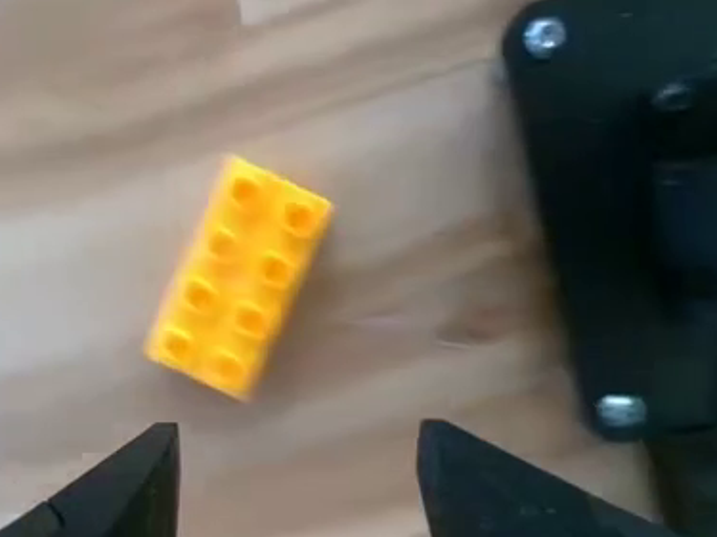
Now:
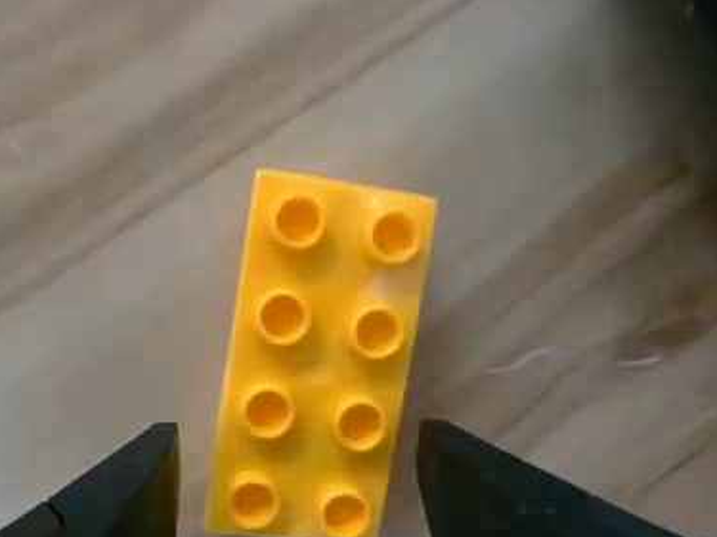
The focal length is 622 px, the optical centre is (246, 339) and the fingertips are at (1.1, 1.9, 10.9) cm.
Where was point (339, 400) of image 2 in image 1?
[243, 304]
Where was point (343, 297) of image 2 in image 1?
[262, 245]
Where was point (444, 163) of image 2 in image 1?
[359, 183]
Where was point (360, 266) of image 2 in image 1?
[275, 230]
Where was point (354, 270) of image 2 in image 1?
[272, 231]
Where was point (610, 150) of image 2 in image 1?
[466, 205]
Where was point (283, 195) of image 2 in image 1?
[238, 175]
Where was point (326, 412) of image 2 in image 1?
[233, 309]
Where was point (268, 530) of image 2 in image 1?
[182, 365]
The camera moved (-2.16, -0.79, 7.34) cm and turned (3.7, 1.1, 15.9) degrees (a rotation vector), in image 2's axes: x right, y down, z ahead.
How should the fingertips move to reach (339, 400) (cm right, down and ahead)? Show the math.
Match in image 1: (243, 304)
Lens distortion: small
Without the rotation = (243, 304) rotated by (-3.7, -1.1, -15.9) degrees = (227, 347)
Shift in x = 227 - 339 = -112 px
Pixels from centre = 227 - 246 = -19 px
Depth = (focal length * move right - pixels from centre * move ahead) / shift = (622 * (-2.16) - (-19) * 7.34) / (-112) = (-1343.52 - (-139.46)) / (-112) = -1204.06 / (-112) = 10.8 cm
Right of the camera = (x - centre x) * depth / focal length = (339 - 246) * 10.8 / 622 = 1.6 cm
Down from the camera = (y - centre y) * depth / focal length = (400 - 339) * 10.8 / 622 = 1.1 cm
Offset = (right, down, depth) - fingertips = (1.6, 1.1, 10.8) - (1.1, 1.9, 10.9) = (0.5, -0.8, -0.1) cm
Between the fingers? yes
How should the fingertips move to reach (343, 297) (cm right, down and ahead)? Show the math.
Match in image 1: (262, 245)
Lens distortion: small
Without the rotation = (262, 245) rotated by (-3.7, -1.1, -15.9) degrees = (229, 286)
Shift in x = 229 - 343 = -114 px
Pixels from centre = 229 - 246 = -17 px
Depth = (focal length * move right - pixels from centre * move ahead) / shift = (622 * (-2.16) - (-17) * 7.34) / (-114) = (-1343.52 - (-124.78)) / (-114) = -1218.74 / (-114) = 10.7 cm
Right of the camera = (x - centre x) * depth / focal length = (343 - 246) * 10.7 / 622 = 1.7 cm
Down from the camera = (y - centre y) * depth / focal length = (297 - 339) * 10.7 / 622 = -0.7 cm
Offset = (right, down, depth) - fingertips = (1.7, -0.7, 10.7) - (1.1, 1.9, 10.9) = (0.6, -2.6, -0.2) cm
Between the fingers? no
